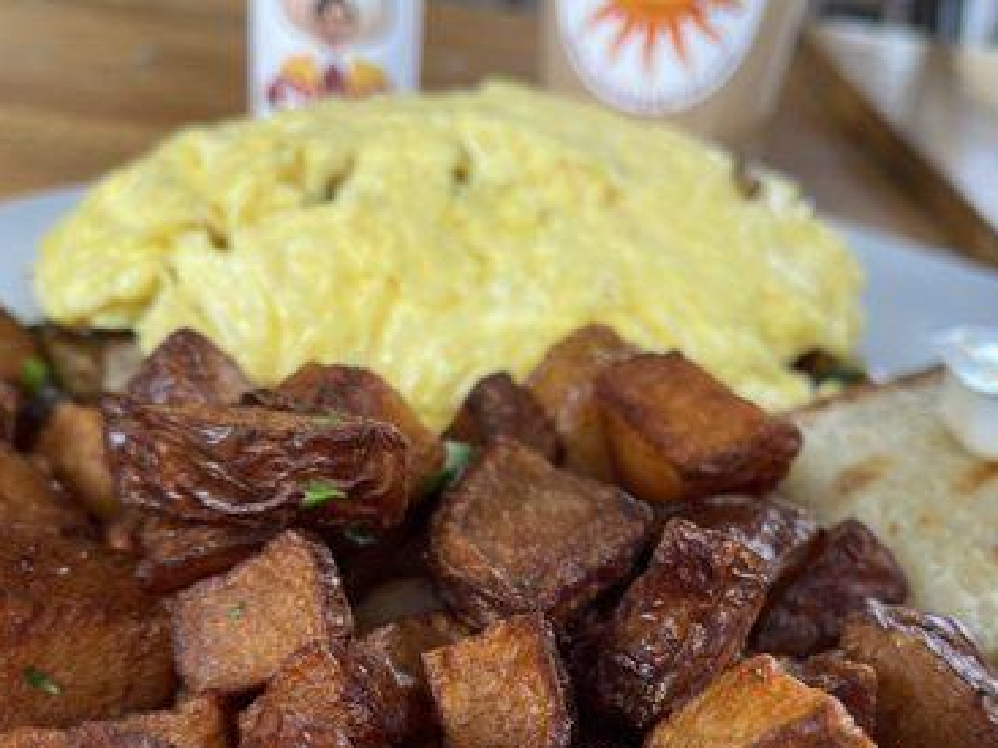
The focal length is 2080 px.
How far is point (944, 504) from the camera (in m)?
0.373
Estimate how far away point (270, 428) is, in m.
0.306
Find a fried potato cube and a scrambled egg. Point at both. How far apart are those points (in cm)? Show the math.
Fried potato cube: at (256, 466), depth ≈ 30.6 cm
Scrambled egg: at (452, 248), depth ≈ 39.4 cm
Difference in the image plane ≈ 5.0 cm
Depth difference = 39.4 − 30.6 = 8.8 cm
Straight-line distance = √(difference in the image plane² + depth difference²) = √(5.0² + 8.8²) = 10.1 cm
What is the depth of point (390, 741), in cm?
29.2
